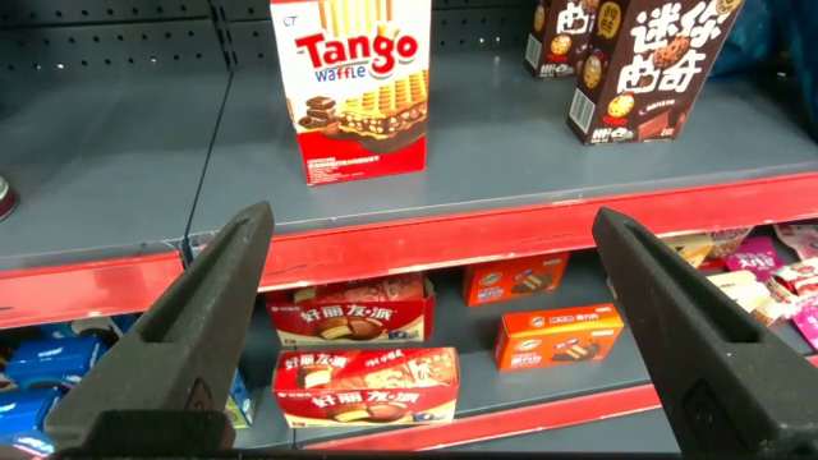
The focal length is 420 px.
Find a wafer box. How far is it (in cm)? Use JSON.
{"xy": [353, 42], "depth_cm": 25.8}
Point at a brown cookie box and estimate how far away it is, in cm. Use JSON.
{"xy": [657, 37], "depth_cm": 30.4}
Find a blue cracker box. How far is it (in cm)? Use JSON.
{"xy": [53, 362], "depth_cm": 49.8}
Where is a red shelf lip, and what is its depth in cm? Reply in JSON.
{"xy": [364, 251], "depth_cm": 30.2}
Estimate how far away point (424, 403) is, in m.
0.521
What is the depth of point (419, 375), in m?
0.504
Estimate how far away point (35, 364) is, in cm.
49.5
